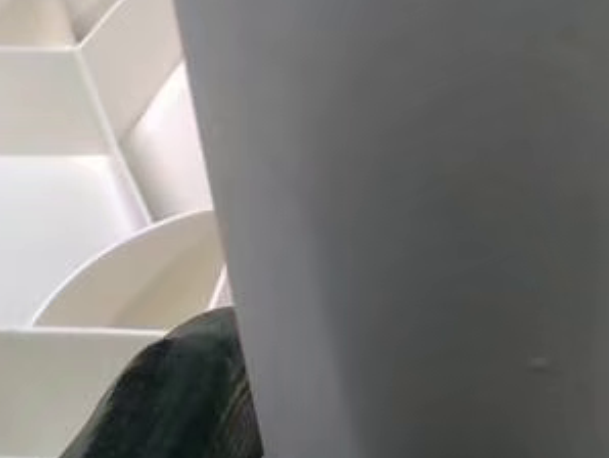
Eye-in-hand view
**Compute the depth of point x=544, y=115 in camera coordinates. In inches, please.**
Relative to the camera, point x=544, y=115 sits at a depth of 2.0 in.

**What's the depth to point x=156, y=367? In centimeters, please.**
From the viewpoint of this photo, point x=156, y=367 is 7.3 cm away.

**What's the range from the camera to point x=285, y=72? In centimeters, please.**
The camera is separated from point x=285, y=72 by 5.5 cm.

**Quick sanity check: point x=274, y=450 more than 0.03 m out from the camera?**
Yes

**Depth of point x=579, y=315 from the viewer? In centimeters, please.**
Point x=579, y=315 sits 5.6 cm from the camera.

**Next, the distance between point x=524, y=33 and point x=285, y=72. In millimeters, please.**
Point x=524, y=33 and point x=285, y=72 are 16 mm apart.

